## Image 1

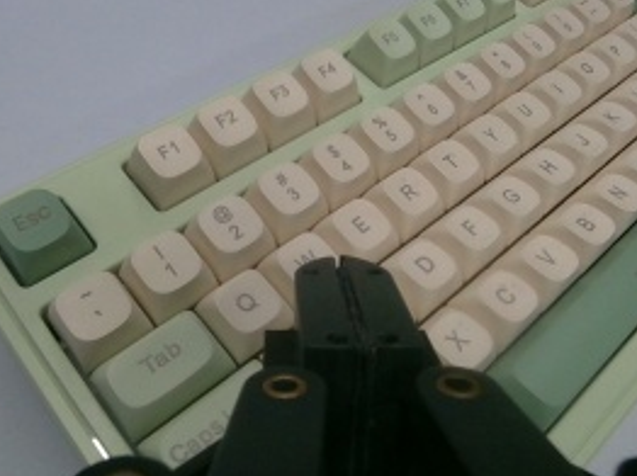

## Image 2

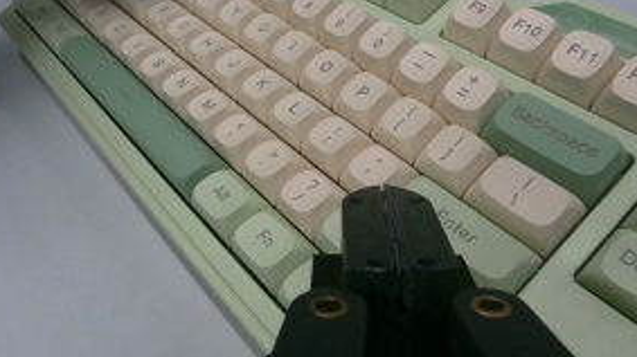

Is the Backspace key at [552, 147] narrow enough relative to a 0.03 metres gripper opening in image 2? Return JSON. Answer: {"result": true}
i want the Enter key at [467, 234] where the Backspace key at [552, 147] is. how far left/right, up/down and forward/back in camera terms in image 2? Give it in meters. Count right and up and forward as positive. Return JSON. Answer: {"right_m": 0.024, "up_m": 0.023, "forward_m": 0.004}
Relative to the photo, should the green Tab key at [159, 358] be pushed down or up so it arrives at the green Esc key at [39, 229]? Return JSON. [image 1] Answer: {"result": "up"}
